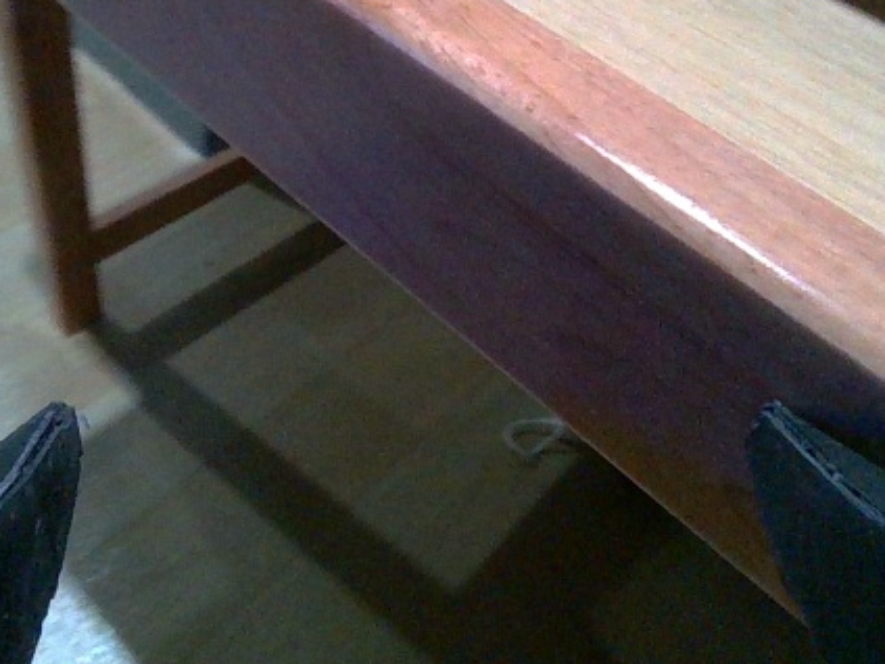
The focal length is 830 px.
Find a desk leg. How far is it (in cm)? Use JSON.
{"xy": [34, 21], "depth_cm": 61.4}
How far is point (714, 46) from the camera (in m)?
0.160
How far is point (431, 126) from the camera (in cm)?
11.9
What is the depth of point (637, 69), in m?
0.153
